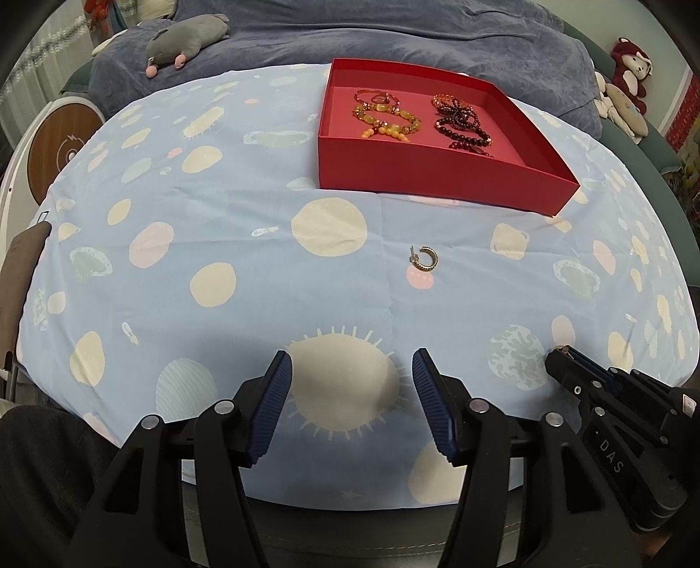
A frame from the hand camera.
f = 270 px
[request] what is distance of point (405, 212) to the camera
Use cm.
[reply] About 19.6 cm.
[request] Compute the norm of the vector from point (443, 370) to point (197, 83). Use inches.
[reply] About 23.6 in.
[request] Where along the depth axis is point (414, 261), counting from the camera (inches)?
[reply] About 7.0 in.
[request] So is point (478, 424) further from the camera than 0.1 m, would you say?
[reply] No.
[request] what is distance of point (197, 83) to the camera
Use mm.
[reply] About 350 mm.
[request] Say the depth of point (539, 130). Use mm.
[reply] About 214 mm.
